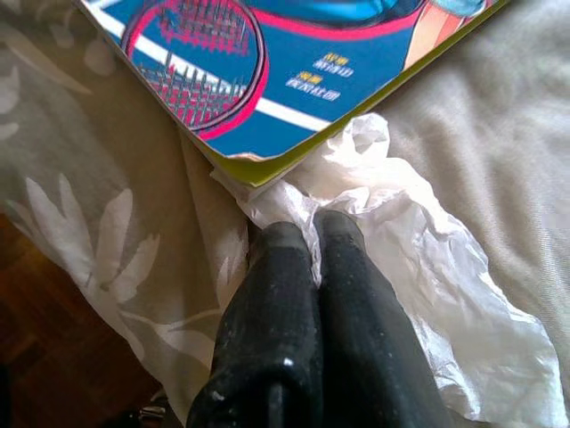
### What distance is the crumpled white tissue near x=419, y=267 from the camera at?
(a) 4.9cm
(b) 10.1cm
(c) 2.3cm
b

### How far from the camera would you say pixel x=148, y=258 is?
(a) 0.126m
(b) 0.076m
a

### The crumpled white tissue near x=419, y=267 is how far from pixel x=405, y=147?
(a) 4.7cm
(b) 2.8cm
a

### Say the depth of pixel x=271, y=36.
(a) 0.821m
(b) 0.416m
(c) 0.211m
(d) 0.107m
d

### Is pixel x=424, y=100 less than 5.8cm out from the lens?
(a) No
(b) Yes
a

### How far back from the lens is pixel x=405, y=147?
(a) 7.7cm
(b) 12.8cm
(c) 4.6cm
b

